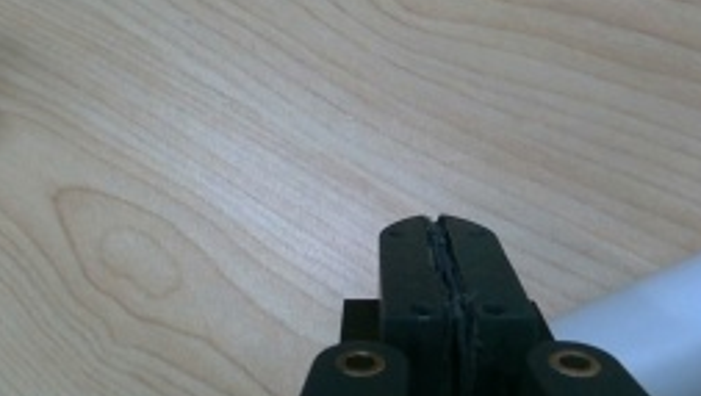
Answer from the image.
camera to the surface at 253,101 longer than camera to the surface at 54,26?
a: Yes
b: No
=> b
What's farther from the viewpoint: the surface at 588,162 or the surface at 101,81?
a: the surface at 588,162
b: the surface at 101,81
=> b
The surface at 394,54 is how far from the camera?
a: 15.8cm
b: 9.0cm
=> a
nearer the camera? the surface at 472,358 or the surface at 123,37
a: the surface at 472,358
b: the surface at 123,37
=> a
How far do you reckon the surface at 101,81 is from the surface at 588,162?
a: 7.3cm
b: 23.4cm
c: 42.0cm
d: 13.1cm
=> d
